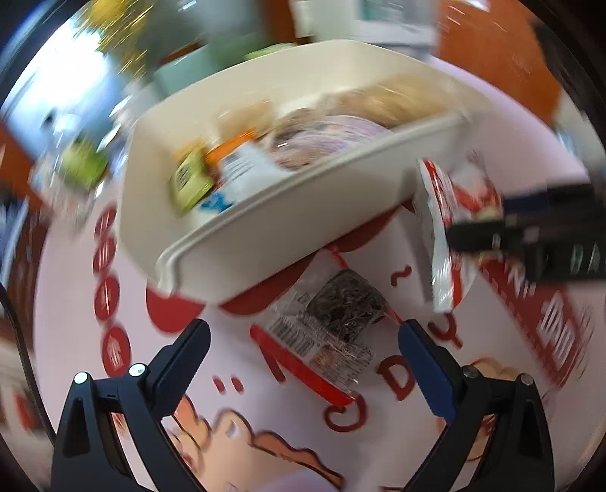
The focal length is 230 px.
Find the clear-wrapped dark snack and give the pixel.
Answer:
[341, 310]

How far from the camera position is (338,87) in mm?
286

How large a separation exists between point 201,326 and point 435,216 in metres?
0.14

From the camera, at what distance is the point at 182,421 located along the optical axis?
0.13m

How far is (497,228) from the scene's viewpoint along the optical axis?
7.8 centimetres

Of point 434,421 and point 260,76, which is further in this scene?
point 260,76

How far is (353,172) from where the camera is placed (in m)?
0.12

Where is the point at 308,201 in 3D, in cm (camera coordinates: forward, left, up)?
(11.8, -0.4, 2.8)

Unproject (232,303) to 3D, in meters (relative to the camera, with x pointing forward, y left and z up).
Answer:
(0.167, 0.052, -0.035)

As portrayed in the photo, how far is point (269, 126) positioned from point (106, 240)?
10.10 inches

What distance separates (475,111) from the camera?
12.1 cm

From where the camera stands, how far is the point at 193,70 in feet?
0.82

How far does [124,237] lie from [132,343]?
0.396 feet

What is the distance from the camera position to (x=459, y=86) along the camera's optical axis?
0.14 metres

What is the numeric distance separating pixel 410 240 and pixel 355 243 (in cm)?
4.4

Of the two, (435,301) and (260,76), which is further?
(260,76)

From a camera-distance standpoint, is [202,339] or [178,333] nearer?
[202,339]

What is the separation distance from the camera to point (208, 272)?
12.4 cm
